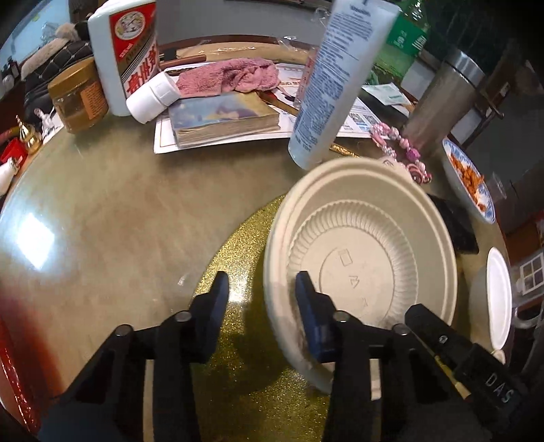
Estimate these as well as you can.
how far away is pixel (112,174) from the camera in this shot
About 0.184 meters.
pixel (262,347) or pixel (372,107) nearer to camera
Pixel (262,347).
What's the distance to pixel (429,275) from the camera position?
About 0.122 meters.
